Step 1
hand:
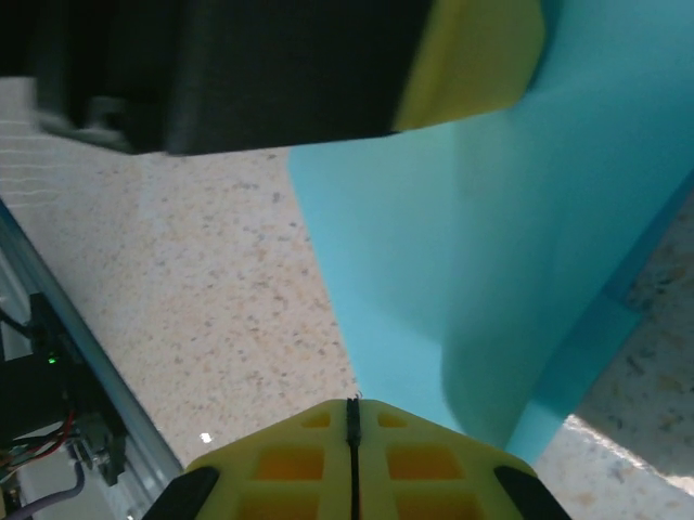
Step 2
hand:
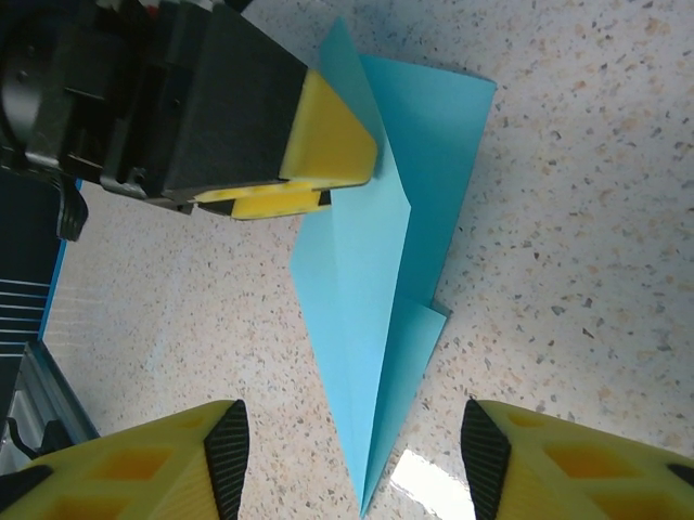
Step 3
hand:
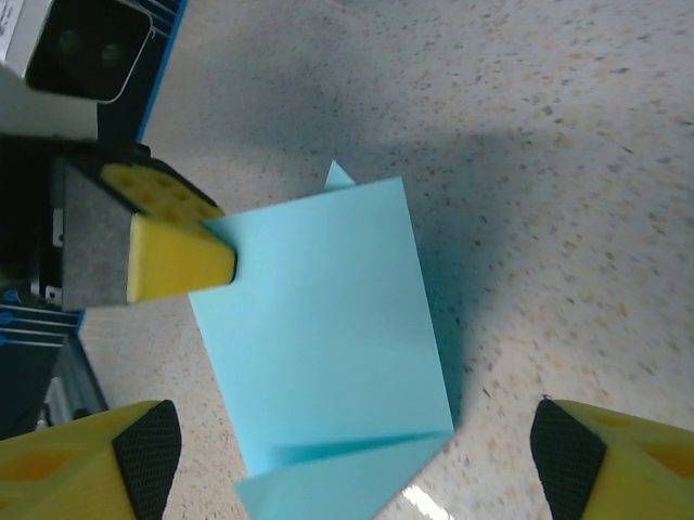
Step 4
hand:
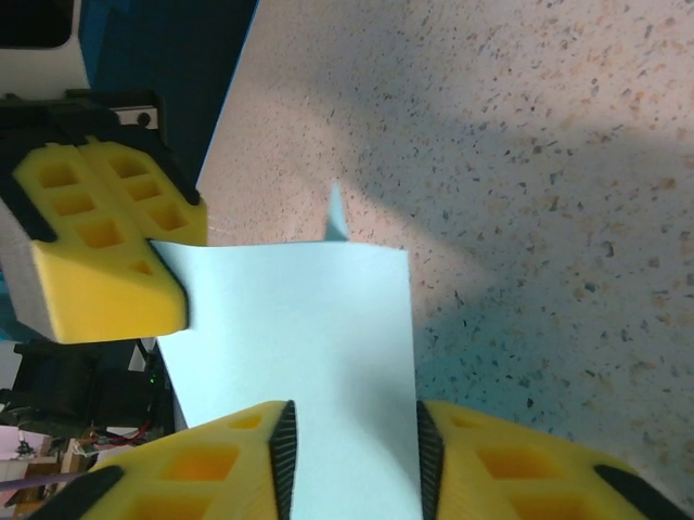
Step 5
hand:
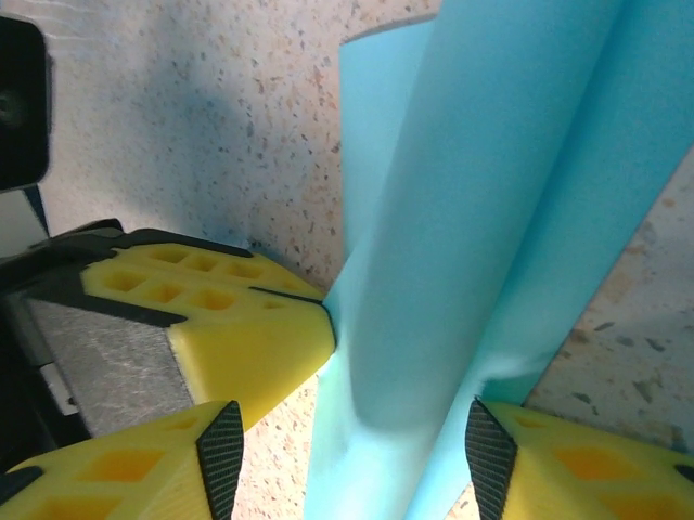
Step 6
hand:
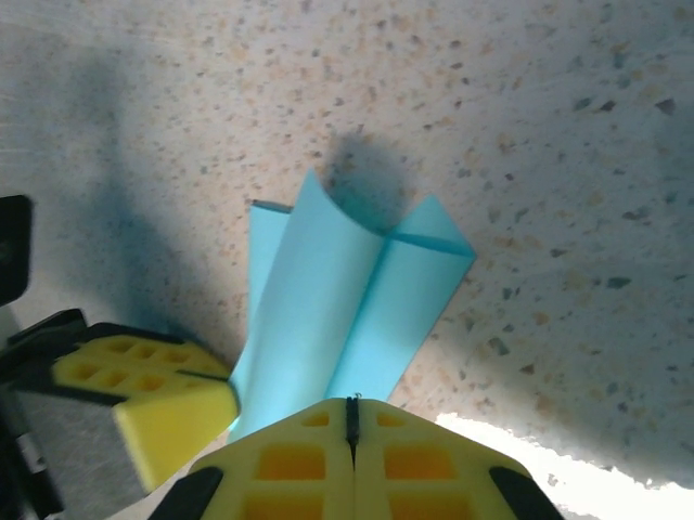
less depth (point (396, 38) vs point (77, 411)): point (396, 38)
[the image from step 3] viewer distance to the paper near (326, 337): 16.4 centimetres
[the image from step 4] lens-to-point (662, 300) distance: 9.5 centimetres
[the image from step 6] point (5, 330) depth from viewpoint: 17.3 centimetres
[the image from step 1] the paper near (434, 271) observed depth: 11.4 centimetres
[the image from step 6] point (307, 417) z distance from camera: 8.0 centimetres
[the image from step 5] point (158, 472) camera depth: 6.3 centimetres
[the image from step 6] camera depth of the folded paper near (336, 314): 11.6 centimetres
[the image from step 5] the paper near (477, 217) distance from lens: 7.8 centimetres
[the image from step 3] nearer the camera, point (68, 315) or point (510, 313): point (510, 313)
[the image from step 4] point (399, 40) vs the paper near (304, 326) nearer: the paper near (304, 326)
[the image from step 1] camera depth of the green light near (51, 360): 35.5 centimetres
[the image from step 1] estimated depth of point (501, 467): 6.3 centimetres
